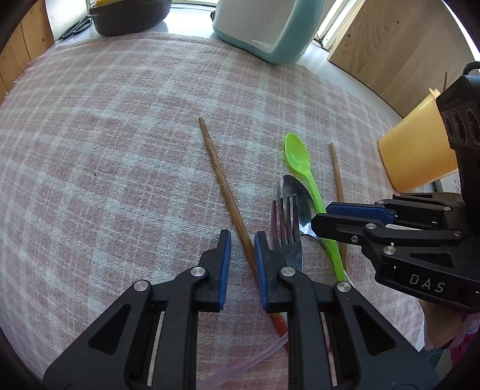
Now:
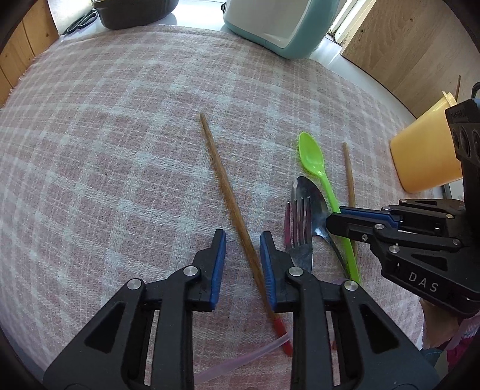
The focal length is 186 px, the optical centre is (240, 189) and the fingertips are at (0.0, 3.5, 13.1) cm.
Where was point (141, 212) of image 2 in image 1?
[128, 211]
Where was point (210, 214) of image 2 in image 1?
[196, 213]
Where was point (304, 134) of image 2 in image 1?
[290, 135]
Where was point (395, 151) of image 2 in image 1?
[384, 151]
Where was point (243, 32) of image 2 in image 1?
[231, 39]
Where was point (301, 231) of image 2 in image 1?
[289, 230]
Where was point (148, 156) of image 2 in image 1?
[136, 157]
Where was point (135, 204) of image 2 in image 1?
[122, 203]
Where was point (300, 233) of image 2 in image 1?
[288, 232]
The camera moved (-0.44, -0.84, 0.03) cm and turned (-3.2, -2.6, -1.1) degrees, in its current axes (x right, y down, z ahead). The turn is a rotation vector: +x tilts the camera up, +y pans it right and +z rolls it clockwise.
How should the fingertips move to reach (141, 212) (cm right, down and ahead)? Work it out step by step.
Same point in image 1: (128, 211)
Lens distortion: noticeable, but triangulation still works here
Without the rotation = (128, 211) rotated by (3.2, 2.6, 1.1) degrees = (139, 198)
Shift in y = 198 - 212 = -14 px
Pixels from centre = 198 - 189 = 9 px
Depth = (focal length * move down - pixels from centre * move ahead) / shift = (186 * (-0.84) - 9 * 0.03) / (-14) = (-156.24 - 0.27) / (-14) = -156.51 / (-14) = 11.2 cm
Right of the camera: about -6.7 cm
Down from the camera: about 1.5 cm
Offset = (right, down, depth) - fingertips = (-6.7, 1.5, 11.2) - (0.0, 3.5, 13.1) = (-6.7, -2.0, -1.9) cm
If I closed now, would that point be between the fingertips? no
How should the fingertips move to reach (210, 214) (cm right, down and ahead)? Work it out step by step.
Same point in image 1: (196, 213)
Lens distortion: small
Without the rotation = (196, 213) rotated by (3.2, 2.6, 1.1) degrees = (205, 202)
Shift in y = 202 - 214 = -12 px
Pixels from centre = 202 - 189 = 13 px
Depth = (focal length * move down - pixels from centre * move ahead) / shift = (186 * (-0.84) - 13 * 0.03) / (-12) = (-156.24 - 0.39) / (-12) = -156.63 / (-12) = 13.1 cm
Right of the camera = (x - centre x) * depth / focal length = (210 - 240) * 13.1 / 186 = -2.1 cm
Down from the camera = (y - centre y) * depth / focal length = (214 - 189) * 13.1 / 186 = 1.8 cm
Offset = (right, down, depth) - fingertips = (-2.1, 1.8, 13.1) - (0.0, 3.5, 13.1) = (-2.1, -1.7, 0.0) cm
If I closed now, would that point be between the fingertips? maybe
